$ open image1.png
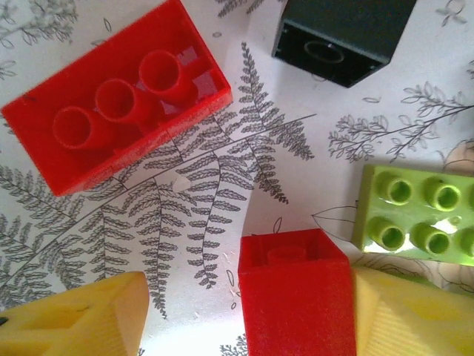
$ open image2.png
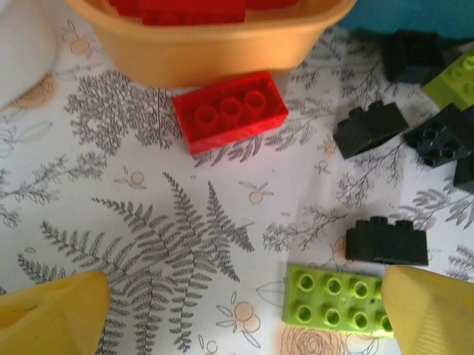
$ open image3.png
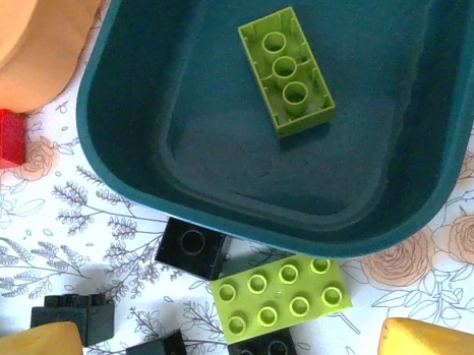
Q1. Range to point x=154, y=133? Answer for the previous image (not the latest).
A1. From the lens, point x=154, y=133 is about 18.4 centimeters away.

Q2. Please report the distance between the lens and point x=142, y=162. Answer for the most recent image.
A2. The camera depth at point x=142, y=162 is 22.1 centimeters.

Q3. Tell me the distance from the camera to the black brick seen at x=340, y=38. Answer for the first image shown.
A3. The image puts the black brick seen at x=340, y=38 at a depth of 7.5 centimeters.

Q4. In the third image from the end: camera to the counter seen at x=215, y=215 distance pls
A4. The camera sees the counter seen at x=215, y=215 at a depth of 11.2 centimeters.

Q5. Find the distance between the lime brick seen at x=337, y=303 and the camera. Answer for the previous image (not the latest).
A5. Along the camera's viewing axis, the lime brick seen at x=337, y=303 is 16.0 centimeters out.

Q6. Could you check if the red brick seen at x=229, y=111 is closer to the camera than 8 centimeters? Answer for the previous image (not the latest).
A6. no

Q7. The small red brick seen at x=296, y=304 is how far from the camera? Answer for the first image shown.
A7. Judging by eye, the small red brick seen at x=296, y=304 is 8.2 centimeters from the camera.

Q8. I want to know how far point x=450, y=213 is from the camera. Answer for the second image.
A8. The camera is separated from point x=450, y=213 by 19.8 centimeters.

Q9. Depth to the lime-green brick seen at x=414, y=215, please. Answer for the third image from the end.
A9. The lime-green brick seen at x=414, y=215 has a depth from the camera of 10.0 centimeters.

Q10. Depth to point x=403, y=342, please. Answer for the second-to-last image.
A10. Along the camera's viewing axis, point x=403, y=342 is 8.3 centimeters out.

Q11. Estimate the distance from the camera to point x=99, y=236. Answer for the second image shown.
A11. Measured from the camera, point x=99, y=236 is 16.2 centimeters away.

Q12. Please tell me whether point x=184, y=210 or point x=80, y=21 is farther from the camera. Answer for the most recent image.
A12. Between point x=80, y=21 and point x=184, y=210, the one that lies farther from the camera is point x=80, y=21.

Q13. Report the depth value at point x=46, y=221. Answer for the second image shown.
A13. The estimated depth of point x=46, y=221 from the camera is 16.1 centimeters.

